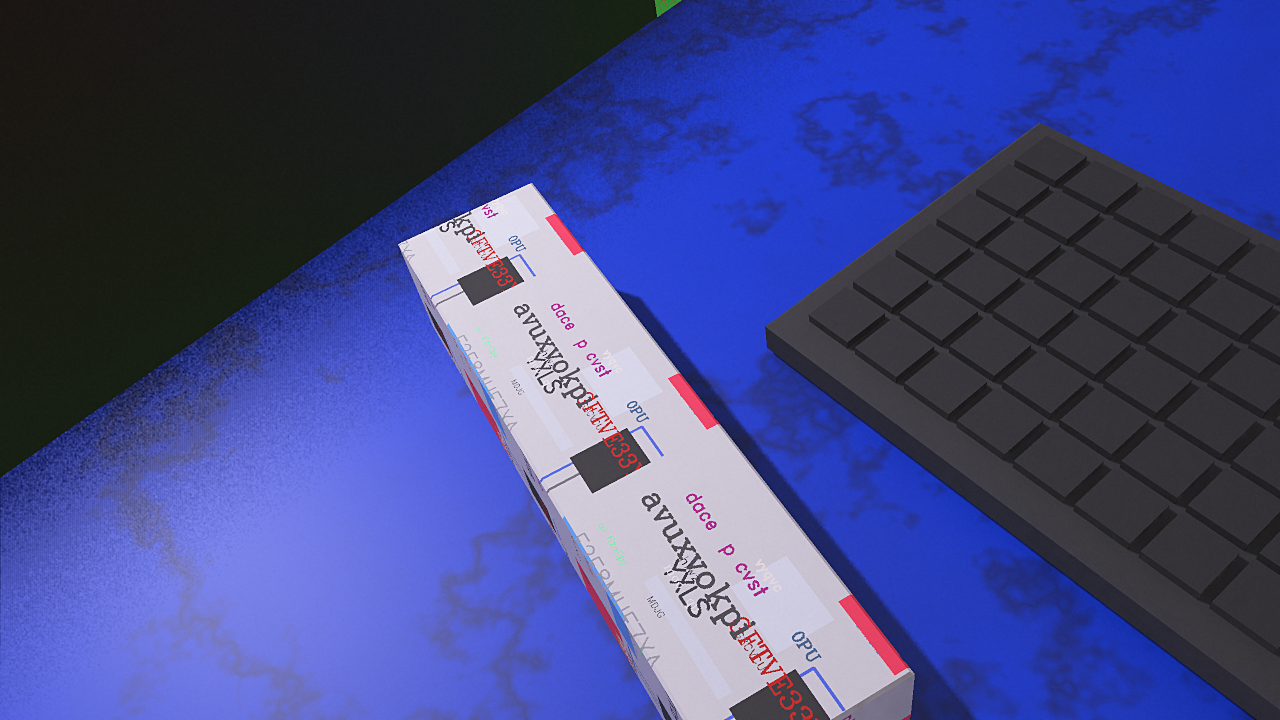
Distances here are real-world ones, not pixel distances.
The vector from point 559,379 to point 1013,397 has a length of 12.6 centimetres.
Taking depth into account, point 788,525 and point 768,543 are 0.7 centimetres apart.
In this image, the depth of point 768,543 is roughly 26.3 centimetres.
Looking at point 559,379 and point 670,231, the camera sits closer to point 559,379.
